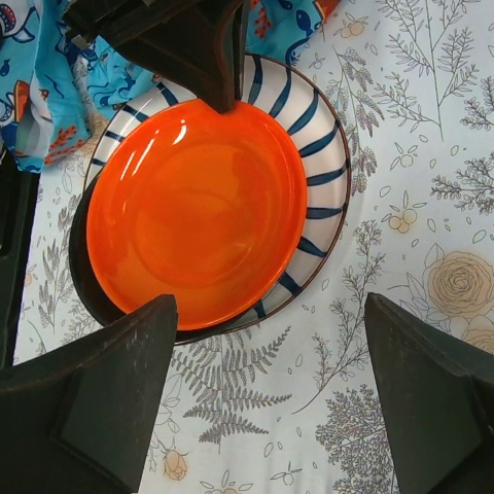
The straight-line distance between the gripper tips and the orange plate near (197, 210) is 13.5 cm.
The straight-line distance between the gripper tips and the striped white plate near (277, 90) is 19.0 cm.
